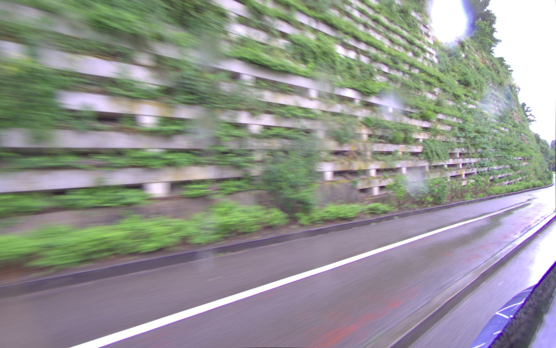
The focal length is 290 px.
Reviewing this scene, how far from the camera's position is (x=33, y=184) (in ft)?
13.0

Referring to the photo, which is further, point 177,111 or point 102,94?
point 177,111

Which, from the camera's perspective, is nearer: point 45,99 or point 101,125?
point 45,99

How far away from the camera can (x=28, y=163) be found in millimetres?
3964

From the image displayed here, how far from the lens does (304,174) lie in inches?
287

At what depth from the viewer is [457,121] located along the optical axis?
16279 mm

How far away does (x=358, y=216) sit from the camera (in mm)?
7301

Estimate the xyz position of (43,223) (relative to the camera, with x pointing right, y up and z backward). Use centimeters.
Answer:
(-310, -68, -387)

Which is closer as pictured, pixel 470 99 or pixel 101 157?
pixel 101 157

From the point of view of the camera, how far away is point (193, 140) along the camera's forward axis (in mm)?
5565

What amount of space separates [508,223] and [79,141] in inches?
391

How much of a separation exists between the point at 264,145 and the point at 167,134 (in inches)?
89.6

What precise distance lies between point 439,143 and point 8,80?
1489 centimetres

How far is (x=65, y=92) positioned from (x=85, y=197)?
156 centimetres

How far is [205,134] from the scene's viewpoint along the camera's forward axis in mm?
5621

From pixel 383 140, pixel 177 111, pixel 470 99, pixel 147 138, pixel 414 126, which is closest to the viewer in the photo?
pixel 147 138

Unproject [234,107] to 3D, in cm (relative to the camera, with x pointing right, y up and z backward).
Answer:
(-88, 133, -632)

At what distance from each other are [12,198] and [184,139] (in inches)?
103

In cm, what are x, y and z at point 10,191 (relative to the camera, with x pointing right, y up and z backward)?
(-347, -26, -379)

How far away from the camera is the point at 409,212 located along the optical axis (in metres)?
8.37

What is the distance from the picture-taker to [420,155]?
42.2ft

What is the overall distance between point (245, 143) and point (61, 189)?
3.28 m

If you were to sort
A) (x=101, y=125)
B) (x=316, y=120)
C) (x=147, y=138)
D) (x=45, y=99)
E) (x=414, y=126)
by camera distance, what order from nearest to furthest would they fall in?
(x=45, y=99)
(x=101, y=125)
(x=147, y=138)
(x=316, y=120)
(x=414, y=126)
